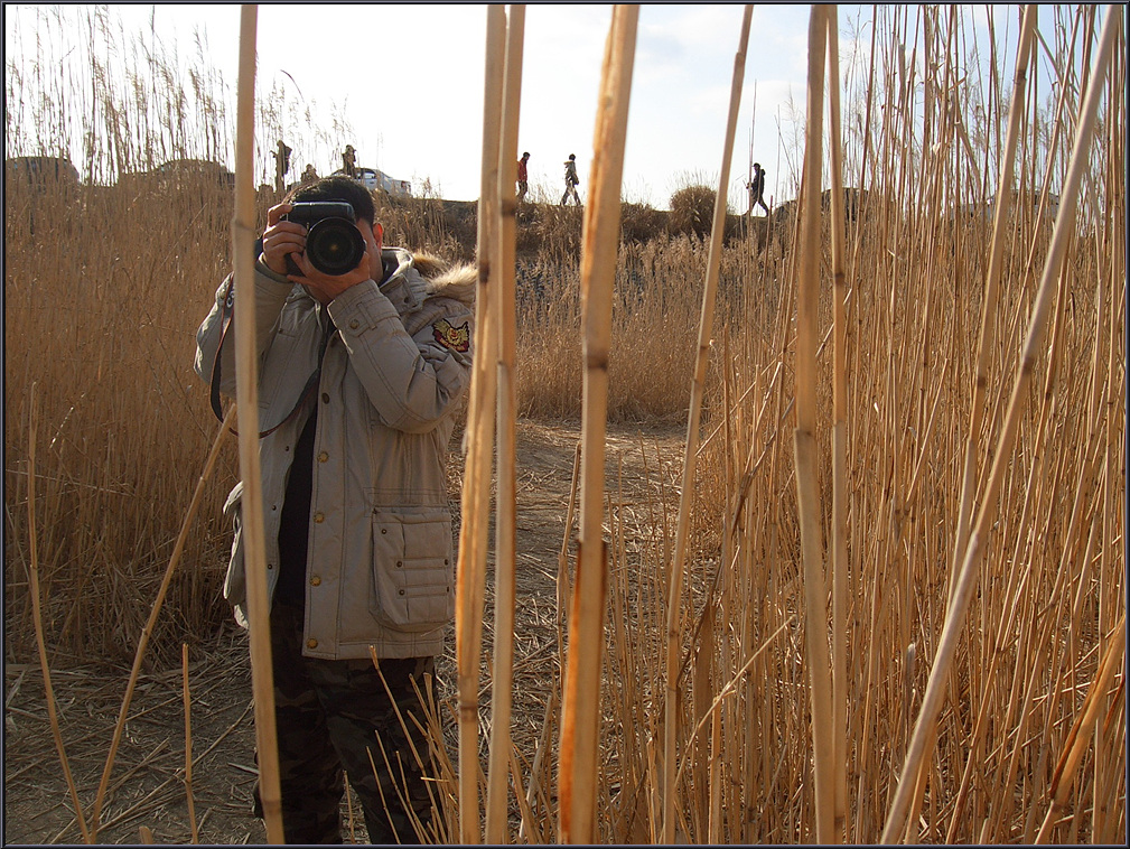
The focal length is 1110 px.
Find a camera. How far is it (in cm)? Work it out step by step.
Location: (329, 236)
Edge pixels: (308, 203), (349, 270)
Span in the image = sqrt((349 - 308)^2 + (270 - 203)^2) = 79 px
Real span ≈ 13.8 cm
Distance from the camera = focal length * real span / span in the image = 1110 * 13.8 / 79 = 193.9 cm
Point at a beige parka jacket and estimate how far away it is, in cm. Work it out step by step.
Location: (362, 448)
Edge pixels: (365, 654), (382, 254)
Span in the image = sqrt((382 - 365)^2 + (654 - 254)^2) = 400 px
Real span ≈ 72.0 cm
Distance from the camera = focal length * real span / span in the image = 1110 * 72.0 / 400 = 199.8 cm
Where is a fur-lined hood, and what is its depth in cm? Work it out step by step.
Location: (431, 274)
Edge pixels: (383, 258), (475, 289)
Span in the image = sqrt((475 - 383)^2 + (289 - 258)^2) = 97 px
Real span ≈ 18.6 cm
Distance from the camera = focal length * real span / span in the image = 1110 * 18.6 / 97 = 212.8 cm
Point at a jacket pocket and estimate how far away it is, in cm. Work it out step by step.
Location: (236, 561)
Edge pixels: (235, 605), (236, 484)
Span in the image = sqrt((236 - 235)^2 + (605 - 484)^2) = 121 px
Real span ≈ 22.2 cm
Distance from the camera = focal length * real span / span in the image = 1110 * 22.2 / 121 = 203.7 cm
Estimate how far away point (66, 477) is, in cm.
288.4
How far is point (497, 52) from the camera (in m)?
0.96
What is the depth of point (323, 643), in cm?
193.5
